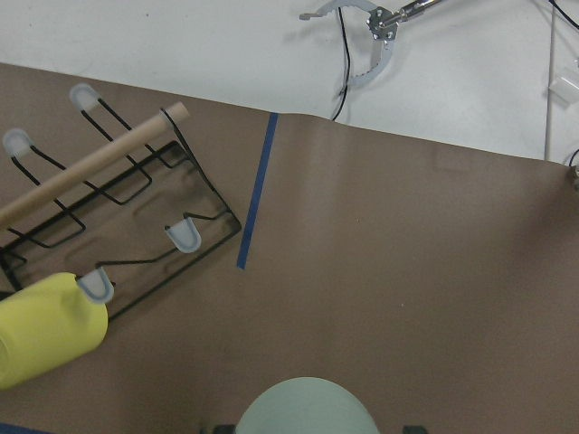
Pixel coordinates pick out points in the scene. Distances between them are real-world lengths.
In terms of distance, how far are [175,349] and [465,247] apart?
1.109 feet

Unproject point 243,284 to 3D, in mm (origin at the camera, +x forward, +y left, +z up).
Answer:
(460, 50, -71)

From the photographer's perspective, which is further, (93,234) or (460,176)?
(460,176)

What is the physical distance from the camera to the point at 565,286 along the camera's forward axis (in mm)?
472

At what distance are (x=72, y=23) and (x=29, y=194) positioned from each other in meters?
0.480

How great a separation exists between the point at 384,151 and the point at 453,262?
5.92 inches

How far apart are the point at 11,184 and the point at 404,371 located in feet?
1.579

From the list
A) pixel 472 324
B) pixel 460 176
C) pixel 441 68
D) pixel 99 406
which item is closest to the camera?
pixel 99 406

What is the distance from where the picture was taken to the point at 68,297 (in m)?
0.334

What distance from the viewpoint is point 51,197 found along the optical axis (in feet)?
0.974

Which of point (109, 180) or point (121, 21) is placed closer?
point (109, 180)

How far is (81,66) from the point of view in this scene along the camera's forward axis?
0.629 m

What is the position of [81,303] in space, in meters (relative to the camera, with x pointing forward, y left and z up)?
(0.340, 0.168, -0.068)

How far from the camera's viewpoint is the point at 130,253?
0.462 m

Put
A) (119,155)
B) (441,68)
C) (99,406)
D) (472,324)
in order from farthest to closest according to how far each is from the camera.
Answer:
1. (441,68)
2. (472,324)
3. (99,406)
4. (119,155)

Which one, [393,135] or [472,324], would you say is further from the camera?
[393,135]

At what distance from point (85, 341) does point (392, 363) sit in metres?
0.300

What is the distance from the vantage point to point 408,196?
1.607 feet

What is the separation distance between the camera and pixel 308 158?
1.624 ft

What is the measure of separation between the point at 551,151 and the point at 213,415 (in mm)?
581

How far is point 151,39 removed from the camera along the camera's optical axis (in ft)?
2.110

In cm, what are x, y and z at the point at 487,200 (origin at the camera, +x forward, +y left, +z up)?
(49.1, -23.0, 2.2)

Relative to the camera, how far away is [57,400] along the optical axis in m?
0.427
